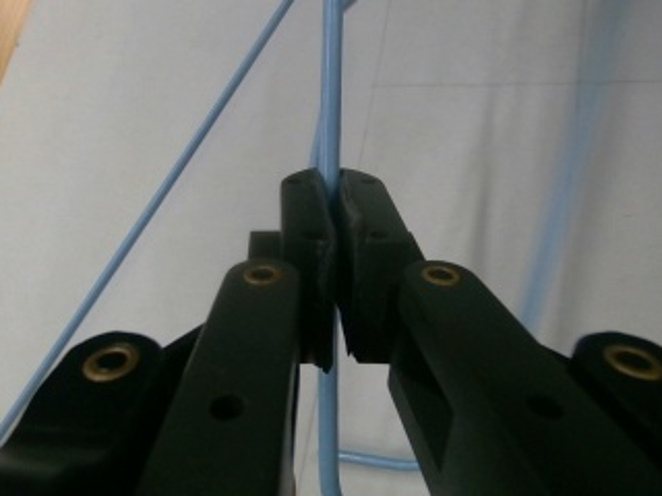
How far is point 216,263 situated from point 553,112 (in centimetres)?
17.4

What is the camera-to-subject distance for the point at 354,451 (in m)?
0.188

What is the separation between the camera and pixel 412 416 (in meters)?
0.080

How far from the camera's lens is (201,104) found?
264 millimetres

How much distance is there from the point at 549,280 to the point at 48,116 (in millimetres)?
327

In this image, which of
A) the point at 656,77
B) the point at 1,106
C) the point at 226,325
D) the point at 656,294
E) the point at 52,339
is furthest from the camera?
the point at 1,106

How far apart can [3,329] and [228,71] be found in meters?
0.210

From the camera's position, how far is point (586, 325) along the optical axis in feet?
0.588

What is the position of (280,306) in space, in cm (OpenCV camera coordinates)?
(-0.8, 0.9, 7.1)

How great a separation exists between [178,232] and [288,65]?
11.3 cm

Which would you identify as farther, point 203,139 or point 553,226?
point 203,139

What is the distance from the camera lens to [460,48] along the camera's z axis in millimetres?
226

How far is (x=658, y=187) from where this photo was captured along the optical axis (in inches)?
7.32

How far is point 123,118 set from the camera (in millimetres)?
280

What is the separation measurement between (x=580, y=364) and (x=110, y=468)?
6.2cm

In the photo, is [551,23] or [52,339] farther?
[52,339]

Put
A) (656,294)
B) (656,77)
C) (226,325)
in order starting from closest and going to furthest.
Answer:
(226,325) → (656,294) → (656,77)

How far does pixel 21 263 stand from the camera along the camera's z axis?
0.887ft

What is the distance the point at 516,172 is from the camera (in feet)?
0.664

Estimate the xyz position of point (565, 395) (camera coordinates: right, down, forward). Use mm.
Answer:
(29, 18, 57)

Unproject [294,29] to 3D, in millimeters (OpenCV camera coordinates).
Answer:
(-21, -127, 259)

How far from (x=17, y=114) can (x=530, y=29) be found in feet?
1.110

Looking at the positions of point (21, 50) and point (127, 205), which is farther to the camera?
point (21, 50)
